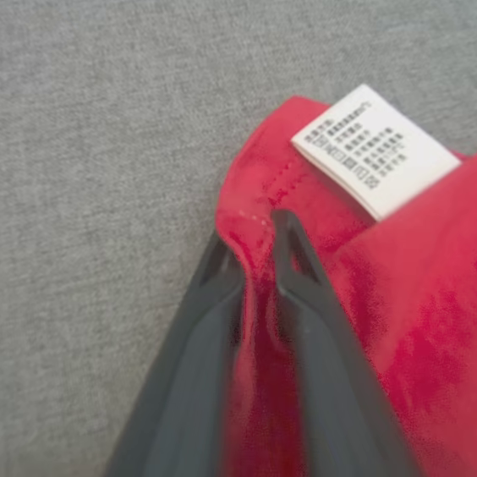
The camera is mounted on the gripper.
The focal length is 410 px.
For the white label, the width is 3.1 cm.
